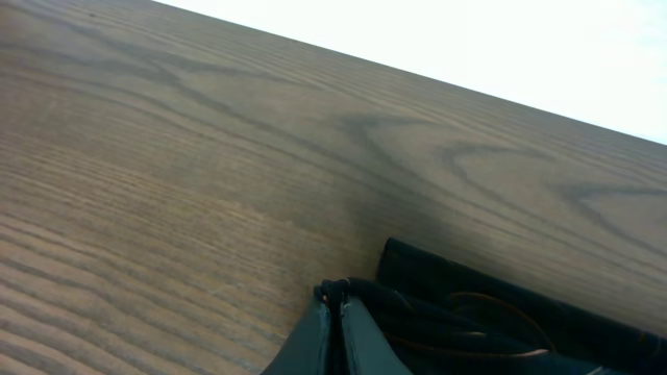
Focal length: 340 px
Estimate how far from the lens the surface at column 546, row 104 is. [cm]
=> 34.5 cm
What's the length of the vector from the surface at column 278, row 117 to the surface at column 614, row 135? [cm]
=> 33.6 cm
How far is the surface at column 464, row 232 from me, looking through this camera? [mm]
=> 261 mm
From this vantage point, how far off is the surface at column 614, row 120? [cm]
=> 33.5 cm
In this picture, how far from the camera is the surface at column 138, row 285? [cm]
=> 21.5 cm
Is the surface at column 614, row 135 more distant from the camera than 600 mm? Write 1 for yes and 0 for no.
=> 0
